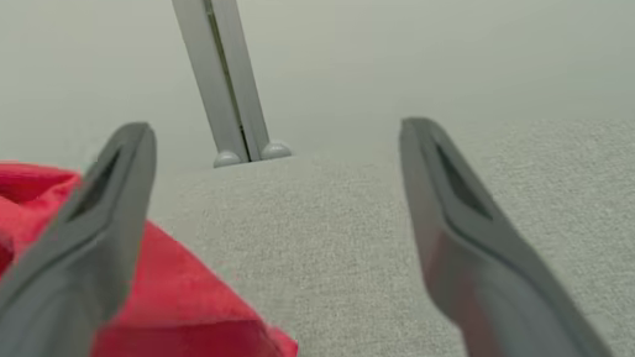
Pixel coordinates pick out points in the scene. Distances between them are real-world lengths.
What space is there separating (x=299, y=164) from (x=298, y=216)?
0.093 metres

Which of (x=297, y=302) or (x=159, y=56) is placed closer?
(x=297, y=302)

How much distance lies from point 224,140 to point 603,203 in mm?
533

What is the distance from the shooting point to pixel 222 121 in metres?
0.811

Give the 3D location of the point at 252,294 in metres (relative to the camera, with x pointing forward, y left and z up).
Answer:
(0.360, 0.037, -0.066)

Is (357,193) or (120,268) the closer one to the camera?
(120,268)

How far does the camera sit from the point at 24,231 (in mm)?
189

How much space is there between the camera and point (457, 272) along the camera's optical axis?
0.089m

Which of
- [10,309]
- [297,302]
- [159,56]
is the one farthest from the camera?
[159,56]

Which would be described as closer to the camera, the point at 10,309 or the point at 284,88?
the point at 10,309

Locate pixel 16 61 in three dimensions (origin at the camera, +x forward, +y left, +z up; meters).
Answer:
(0.764, 0.398, 0.153)

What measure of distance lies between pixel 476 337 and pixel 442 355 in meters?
0.234

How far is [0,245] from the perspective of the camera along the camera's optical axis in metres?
0.200

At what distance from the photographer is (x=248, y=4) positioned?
0.724 metres

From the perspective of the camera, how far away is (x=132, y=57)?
761 millimetres

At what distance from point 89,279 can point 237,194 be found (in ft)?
1.263

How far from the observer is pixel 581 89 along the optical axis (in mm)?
771

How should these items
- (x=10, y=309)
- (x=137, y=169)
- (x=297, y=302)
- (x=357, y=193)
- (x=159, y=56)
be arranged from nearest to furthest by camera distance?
(x=10, y=309) < (x=137, y=169) < (x=297, y=302) < (x=357, y=193) < (x=159, y=56)

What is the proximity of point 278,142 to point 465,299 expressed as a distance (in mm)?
740

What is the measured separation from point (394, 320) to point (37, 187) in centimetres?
19.2

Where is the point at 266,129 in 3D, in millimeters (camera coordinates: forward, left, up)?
(812, 67, 66)

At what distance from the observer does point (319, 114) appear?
79.9 centimetres

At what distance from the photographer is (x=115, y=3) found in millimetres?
725
